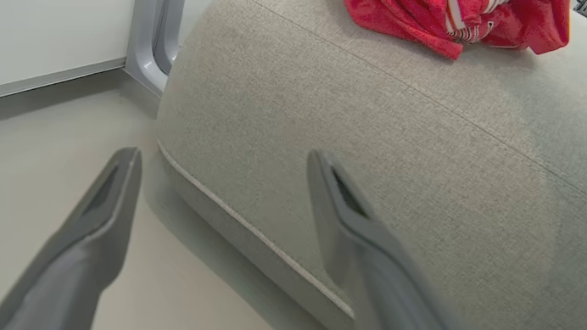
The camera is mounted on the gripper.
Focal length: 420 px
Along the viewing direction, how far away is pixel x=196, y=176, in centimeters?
Approx. 47.6 centimeters.
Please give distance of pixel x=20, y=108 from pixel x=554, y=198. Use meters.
Approx. 0.683 meters.
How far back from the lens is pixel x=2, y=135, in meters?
Approx. 0.540 meters.
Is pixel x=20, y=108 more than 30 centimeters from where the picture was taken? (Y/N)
Y.
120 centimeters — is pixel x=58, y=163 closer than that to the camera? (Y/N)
Y.
